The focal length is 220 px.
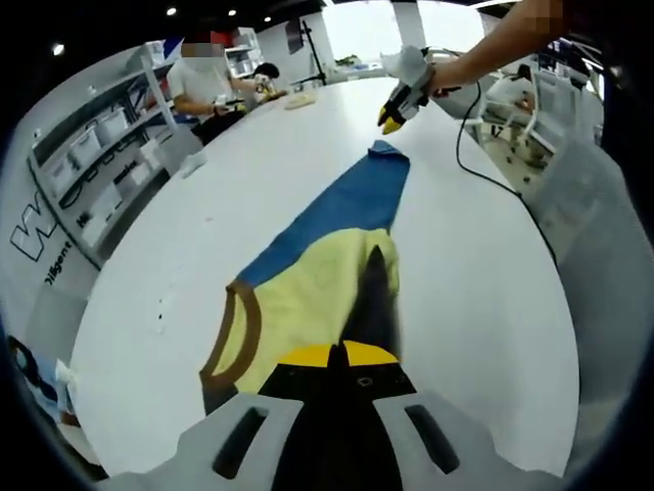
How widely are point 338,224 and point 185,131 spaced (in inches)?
84.29

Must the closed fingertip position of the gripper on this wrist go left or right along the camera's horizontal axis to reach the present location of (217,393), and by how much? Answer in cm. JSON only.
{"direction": "left", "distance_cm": 12.1}

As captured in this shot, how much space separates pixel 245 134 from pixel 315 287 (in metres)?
0.912

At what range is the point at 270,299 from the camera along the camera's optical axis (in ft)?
0.785

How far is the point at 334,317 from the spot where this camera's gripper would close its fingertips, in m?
0.067

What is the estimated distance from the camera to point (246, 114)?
1359 millimetres

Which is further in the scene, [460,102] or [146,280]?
[460,102]

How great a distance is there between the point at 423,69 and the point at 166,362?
60.4cm

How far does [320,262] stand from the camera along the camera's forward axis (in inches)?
9.55

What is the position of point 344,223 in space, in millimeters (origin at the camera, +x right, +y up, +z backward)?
(19, 29, -295)

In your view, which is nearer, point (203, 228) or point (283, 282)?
point (283, 282)

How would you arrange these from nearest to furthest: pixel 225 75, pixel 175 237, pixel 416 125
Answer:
pixel 175 237
pixel 416 125
pixel 225 75

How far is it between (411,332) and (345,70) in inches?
144.32

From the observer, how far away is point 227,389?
0.173 metres

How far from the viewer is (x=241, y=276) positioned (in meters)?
0.274

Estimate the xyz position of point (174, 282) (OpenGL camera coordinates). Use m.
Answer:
(-0.278, -0.067, -0.308)

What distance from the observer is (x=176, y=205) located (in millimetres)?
536

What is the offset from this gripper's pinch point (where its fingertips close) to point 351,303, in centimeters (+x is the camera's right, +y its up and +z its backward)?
(2.0, -0.2, -6.7)

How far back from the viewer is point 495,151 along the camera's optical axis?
1632 mm

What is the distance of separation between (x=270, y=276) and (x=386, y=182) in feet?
0.767

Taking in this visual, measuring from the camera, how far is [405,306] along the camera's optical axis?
0.207 meters

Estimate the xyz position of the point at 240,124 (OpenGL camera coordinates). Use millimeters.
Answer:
(-557, 743, -1106)

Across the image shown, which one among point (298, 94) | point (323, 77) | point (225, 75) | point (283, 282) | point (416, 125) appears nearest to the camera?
point (283, 282)

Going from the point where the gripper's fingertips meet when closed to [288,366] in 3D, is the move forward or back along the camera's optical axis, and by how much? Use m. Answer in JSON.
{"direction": "back", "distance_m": 0.043}

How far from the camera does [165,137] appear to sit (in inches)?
64.72

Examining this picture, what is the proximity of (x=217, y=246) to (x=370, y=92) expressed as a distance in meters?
1.052

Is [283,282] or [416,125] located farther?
[416,125]
